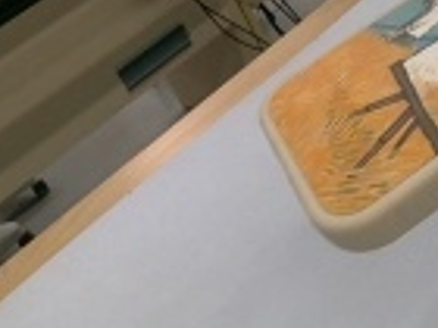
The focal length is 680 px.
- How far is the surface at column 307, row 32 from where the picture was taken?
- about 63.2 centimetres
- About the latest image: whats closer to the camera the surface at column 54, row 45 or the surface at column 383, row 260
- the surface at column 383, row 260
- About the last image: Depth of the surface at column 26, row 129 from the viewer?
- about 149.8 centimetres
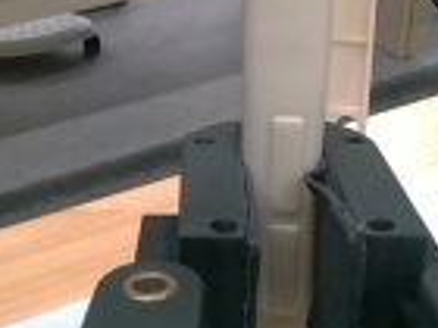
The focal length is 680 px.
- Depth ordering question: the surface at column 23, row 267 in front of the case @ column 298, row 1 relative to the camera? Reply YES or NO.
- NO
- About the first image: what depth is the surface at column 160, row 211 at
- about 43.5 centimetres
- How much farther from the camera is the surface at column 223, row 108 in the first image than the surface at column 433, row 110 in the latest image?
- 9.1 centimetres
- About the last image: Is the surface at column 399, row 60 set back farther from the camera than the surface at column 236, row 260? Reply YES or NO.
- YES
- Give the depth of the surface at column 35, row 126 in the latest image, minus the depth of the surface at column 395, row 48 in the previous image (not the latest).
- 141.8 centimetres
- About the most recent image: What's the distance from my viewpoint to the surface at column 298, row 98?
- about 9.3 centimetres
